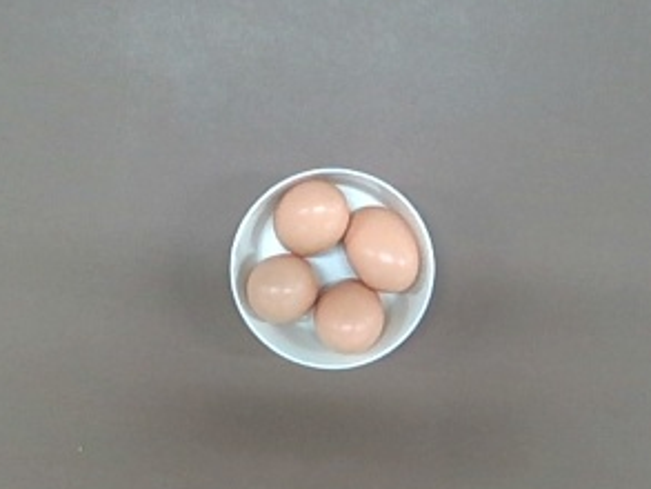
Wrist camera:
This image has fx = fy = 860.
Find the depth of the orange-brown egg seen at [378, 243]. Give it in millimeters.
About 503mm from the camera.
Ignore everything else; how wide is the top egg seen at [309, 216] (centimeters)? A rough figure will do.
It measures about 5cm.
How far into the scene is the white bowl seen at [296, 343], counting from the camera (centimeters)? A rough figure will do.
Looks like 52cm.
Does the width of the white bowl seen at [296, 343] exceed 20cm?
No.
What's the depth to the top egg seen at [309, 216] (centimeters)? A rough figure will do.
The depth is 50cm.
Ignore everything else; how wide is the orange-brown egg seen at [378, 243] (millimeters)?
Close to 41mm.
